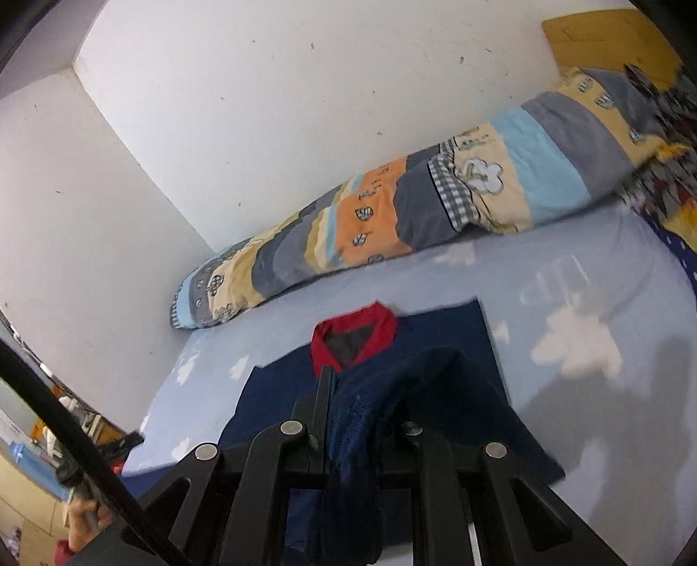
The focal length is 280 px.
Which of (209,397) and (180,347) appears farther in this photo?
(180,347)

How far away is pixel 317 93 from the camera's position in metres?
0.88

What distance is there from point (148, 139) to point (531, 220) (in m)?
1.65

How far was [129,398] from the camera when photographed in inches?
31.87

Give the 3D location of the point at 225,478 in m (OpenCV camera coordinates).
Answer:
(-0.035, 0.055, 0.059)

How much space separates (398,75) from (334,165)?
0.45m

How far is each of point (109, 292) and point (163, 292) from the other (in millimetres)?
290

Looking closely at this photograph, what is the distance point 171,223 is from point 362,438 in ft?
5.18

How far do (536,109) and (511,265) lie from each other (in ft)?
1.44

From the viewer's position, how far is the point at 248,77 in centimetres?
83.9

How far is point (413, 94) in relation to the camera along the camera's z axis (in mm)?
825

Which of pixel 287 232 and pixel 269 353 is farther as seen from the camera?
pixel 287 232

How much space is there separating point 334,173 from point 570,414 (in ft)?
3.63

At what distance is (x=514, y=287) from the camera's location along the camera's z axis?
1.266ft

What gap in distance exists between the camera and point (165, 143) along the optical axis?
1053 millimetres

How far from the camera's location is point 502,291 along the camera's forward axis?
397 mm

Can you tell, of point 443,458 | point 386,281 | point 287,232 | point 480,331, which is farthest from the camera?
point 287,232

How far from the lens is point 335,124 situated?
95.5 centimetres

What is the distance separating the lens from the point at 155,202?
1.19 m

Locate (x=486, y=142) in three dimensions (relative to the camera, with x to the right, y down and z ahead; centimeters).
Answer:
(31.2, -32.5, 51.9)

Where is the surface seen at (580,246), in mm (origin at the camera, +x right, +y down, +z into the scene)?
(391, -70, 346)

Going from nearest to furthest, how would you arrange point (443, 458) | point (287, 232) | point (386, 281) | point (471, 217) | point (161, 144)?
point (443, 458) → point (471, 217) → point (386, 281) → point (287, 232) → point (161, 144)

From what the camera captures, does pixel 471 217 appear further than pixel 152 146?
No
